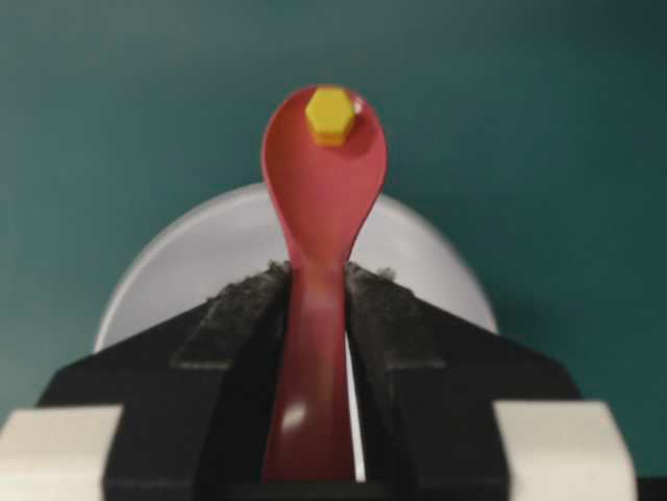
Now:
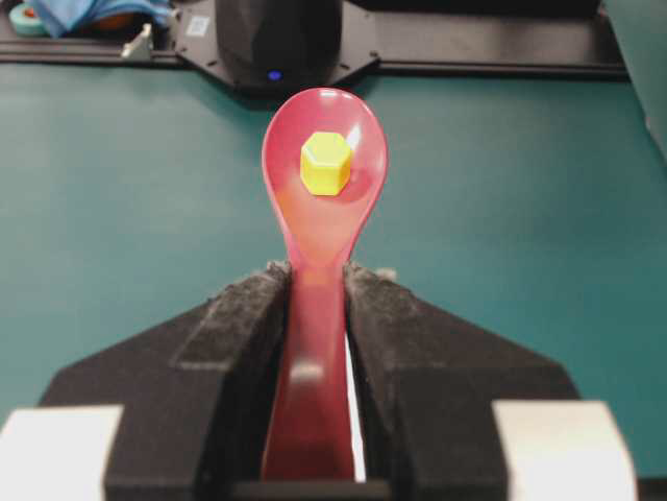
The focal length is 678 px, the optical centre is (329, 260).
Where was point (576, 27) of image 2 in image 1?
out of view
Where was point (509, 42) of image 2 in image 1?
out of view
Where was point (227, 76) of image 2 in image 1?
out of view
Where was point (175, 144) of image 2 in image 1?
out of view
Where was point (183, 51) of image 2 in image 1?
out of view
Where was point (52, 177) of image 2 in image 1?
out of view
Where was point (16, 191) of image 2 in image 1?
out of view
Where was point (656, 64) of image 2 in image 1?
out of view
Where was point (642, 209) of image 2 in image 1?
out of view
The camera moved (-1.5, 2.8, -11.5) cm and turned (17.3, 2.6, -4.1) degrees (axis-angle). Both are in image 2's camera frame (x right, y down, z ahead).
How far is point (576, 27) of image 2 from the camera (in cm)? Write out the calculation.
Match in image 1: out of view, so can't triangulate
Depth by eye ≈ 80.8 cm
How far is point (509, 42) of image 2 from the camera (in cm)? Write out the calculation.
Match in image 1: out of view, so can't triangulate
Depth by eye ≈ 76.9 cm
